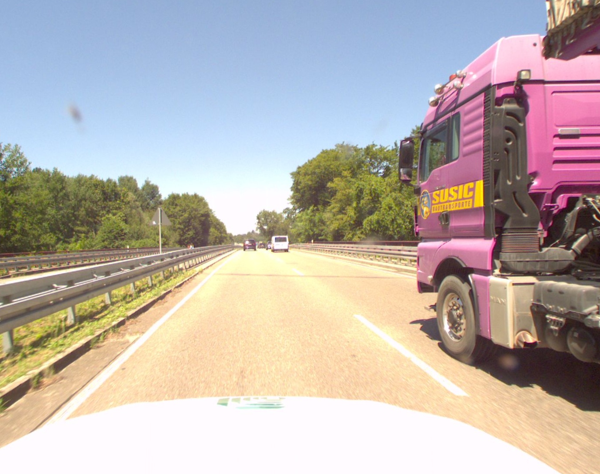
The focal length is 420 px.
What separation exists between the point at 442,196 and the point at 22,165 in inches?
2273

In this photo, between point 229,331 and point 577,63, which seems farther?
point 229,331

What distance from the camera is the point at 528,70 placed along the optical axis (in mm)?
4134

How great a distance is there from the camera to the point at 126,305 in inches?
317

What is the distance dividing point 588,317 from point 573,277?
16.0 inches

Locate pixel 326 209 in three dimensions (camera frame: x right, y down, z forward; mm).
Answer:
(3221, -3761, 60517)

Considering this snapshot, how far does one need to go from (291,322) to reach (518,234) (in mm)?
3940

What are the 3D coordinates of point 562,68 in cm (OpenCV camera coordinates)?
(215, -139, 386)

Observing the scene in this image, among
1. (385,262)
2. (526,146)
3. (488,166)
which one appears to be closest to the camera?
(526,146)

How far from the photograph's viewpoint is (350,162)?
2345 inches

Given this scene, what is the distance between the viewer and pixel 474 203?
16.5ft

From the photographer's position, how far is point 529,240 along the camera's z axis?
4.12m

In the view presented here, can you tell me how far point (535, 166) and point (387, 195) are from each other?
145 feet

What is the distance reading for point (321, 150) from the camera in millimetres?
69787

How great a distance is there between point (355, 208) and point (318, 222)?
356 inches

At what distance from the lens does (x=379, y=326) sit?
6.98 metres

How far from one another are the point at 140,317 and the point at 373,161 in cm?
5521

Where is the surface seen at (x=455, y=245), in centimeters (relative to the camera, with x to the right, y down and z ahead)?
(184, 10, 546)

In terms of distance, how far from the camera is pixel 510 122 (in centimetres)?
435

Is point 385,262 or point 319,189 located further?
point 319,189

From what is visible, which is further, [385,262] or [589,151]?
[385,262]

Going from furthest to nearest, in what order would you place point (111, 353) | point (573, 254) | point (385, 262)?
1. point (385, 262)
2. point (111, 353)
3. point (573, 254)

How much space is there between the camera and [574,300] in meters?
3.53
